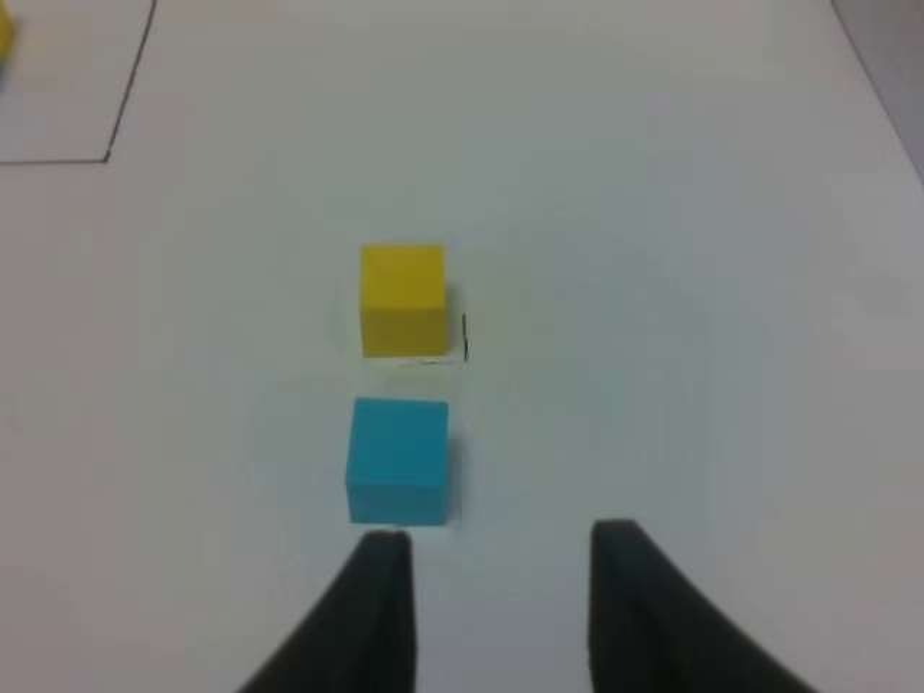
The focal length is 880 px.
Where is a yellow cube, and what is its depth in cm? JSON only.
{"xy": [402, 285], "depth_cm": 41.9}
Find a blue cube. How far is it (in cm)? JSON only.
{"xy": [399, 436], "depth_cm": 37.0}
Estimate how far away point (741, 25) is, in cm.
65.2
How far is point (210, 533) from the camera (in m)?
0.380
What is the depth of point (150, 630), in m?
0.353
